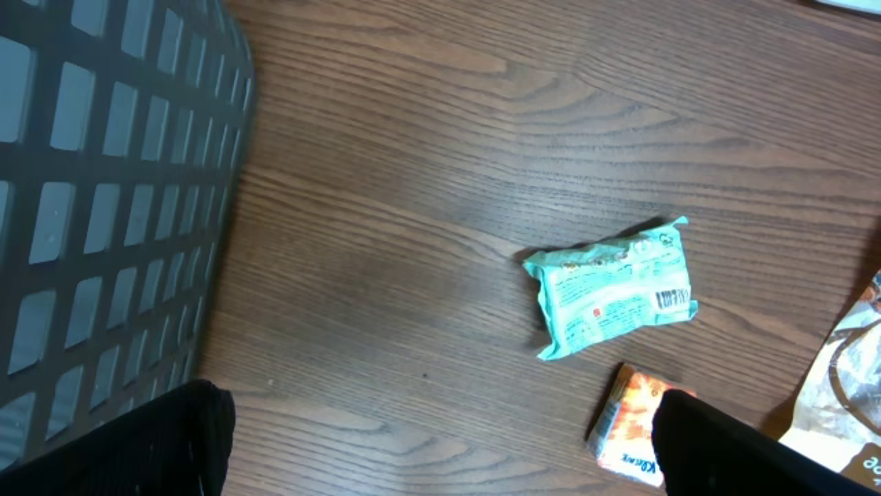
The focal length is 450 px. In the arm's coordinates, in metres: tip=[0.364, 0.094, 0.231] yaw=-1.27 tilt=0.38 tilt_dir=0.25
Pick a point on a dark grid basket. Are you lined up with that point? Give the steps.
Dark grid basket: at (127, 77)
Spot straight below the gripper: (434, 268)
Gap right in the picture ≈ -0.111 m
Gap up in the picture ≈ 0.088 m
Picture right, in the arm's axes = (cos(yaw), sin(yaw)) = (cos(-1.27), sin(-1.27)) = (0.296, -0.955)
Picture up, in the arm's axes = (-sin(yaw), cos(yaw)) = (0.955, 0.296)
Move = gap right * picture right + gap up * picture up = -0.111 * (0.296, -0.955) + 0.088 * (0.955, 0.296) = (0.051, 0.132) m
Target = tip + move = (0.364, 0.094) + (0.051, 0.132) = (0.415, 0.226) m
Length of the move = sqrt(0.051^2 + 0.132^2) = 0.142 m
Lined up (within 0.02 m)? 0.142 >= 0.02, so no
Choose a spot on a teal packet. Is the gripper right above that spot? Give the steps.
Teal packet: at (616, 284)
Spot straight below the gripper: (434, 268)
Gap right in the picture ≈ 0.127 m
Gap up in the picture ≈ -0.007 m
Picture right, in the arm's axes = (cos(yaw), sin(yaw)) = (cos(-1.27), sin(-1.27)) = (0.296, -0.955)
Picture up, in the arm's axes = (-sin(yaw), cos(yaw)) = (0.955, 0.296)
Move = gap right * picture right + gap up * picture up = 0.127 * (0.296, -0.955) + (-0.007) * (0.955, 0.296) = (0.031, -0.123) m
Target = tip + move = (0.364, 0.094) + (0.031, -0.123) = (0.395, -0.029) m
Length of the move = sqrt(0.031^2 + (-0.123)^2) = 0.127 m
Lined up (within 0.02 m)? 0.127 >= 0.02, so no
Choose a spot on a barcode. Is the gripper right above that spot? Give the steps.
Barcode: at (671, 298)
Spot straight below the gripper: (434, 268)
Gap right in the picture ≈ 0.170 m
Gap up in the picture ≈ -0.017 m
Picture right, in the arm's axes = (cos(yaw), sin(yaw)) = (cos(-1.27), sin(-1.27)) = (0.296, -0.955)
Picture up, in the arm's axes = (-sin(yaw), cos(yaw)) = (0.955, 0.296)
Move = gap right * picture right + gap up * picture up = 0.170 * (0.296, -0.955) + (-0.017) * (0.955, 0.296) = (0.034, -0.167) m
Target = tip + move = (0.364, 0.094) + (0.034, -0.167) = (0.398, -0.073) m
Length of the move = sqrt(0.034^2 + (-0.167)^2) = 0.170 m
Lined up (within 0.02 m)? 0.170 >= 0.02, so no
